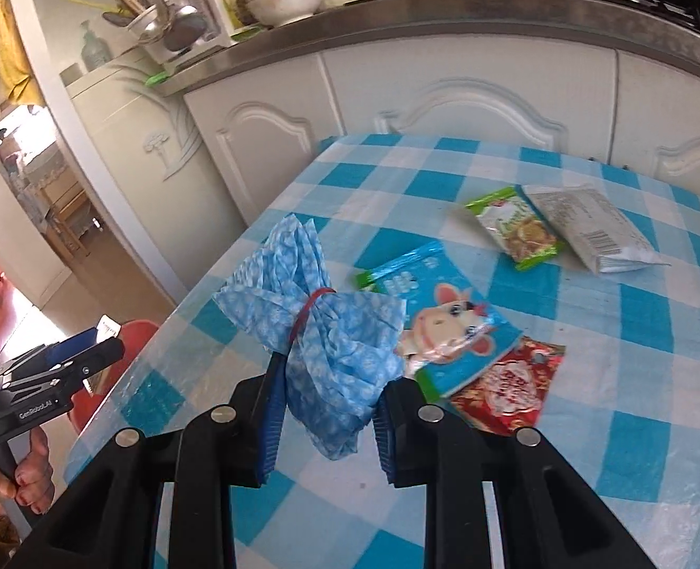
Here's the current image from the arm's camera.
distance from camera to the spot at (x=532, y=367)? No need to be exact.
Roughly 17 cm from the viewpoint.

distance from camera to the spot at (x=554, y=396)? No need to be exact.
Roughly 17 cm from the viewpoint.

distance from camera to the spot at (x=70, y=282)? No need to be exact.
Roughly 175 cm from the viewpoint.

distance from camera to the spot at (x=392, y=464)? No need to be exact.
Roughly 7 cm from the viewpoint.

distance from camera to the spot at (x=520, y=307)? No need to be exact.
Roughly 21 cm from the viewpoint.

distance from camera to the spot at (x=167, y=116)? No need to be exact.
Roughly 65 cm from the viewpoint.

